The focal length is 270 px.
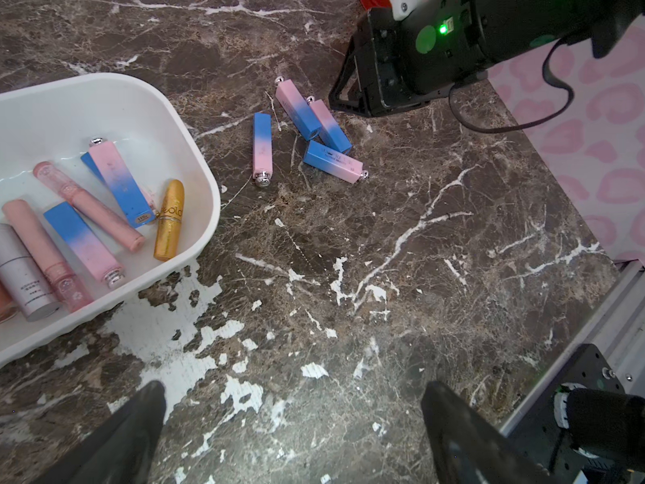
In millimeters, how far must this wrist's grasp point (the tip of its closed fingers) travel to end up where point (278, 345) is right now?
174

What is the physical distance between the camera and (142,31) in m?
0.299

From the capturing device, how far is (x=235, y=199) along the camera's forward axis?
284 millimetres

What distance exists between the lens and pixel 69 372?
0.196 meters

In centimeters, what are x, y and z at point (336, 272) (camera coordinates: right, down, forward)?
(1.3, 3.1, 30.3)

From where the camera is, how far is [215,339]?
24.1 centimetres

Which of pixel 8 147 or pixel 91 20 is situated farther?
pixel 91 20

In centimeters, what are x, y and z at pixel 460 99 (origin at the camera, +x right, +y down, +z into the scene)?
(22.5, -22.0, 47.0)

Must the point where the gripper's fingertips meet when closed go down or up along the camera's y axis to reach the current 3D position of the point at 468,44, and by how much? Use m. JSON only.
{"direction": "up", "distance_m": 0.168}

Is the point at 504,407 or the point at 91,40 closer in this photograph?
the point at 91,40

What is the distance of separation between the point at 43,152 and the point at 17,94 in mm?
54

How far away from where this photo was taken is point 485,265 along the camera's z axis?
15.16 inches

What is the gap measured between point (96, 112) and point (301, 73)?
0.248 m

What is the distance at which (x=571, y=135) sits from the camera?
0.512 metres

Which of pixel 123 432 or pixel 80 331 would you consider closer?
pixel 123 432

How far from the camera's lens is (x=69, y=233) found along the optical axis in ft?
0.663

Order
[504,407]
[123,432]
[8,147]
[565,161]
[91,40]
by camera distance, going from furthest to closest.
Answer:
[565,161], [504,407], [91,40], [8,147], [123,432]

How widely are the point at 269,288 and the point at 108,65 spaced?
288 mm

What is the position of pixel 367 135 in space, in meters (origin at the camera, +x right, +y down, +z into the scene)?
(0.059, -0.135, 0.375)

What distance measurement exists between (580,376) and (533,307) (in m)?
0.087

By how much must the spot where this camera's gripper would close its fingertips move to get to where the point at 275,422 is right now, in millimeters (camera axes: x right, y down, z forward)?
(-34, 101, 146)

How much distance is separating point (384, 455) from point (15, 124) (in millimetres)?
415

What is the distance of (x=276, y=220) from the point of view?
295 millimetres

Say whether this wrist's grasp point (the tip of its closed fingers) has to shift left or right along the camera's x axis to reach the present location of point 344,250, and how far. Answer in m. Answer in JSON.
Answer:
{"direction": "right", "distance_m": 0.033}

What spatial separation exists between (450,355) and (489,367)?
0.055 m

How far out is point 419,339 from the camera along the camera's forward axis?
31.8 centimetres

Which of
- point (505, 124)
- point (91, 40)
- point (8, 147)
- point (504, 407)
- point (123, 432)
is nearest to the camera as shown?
point (123, 432)
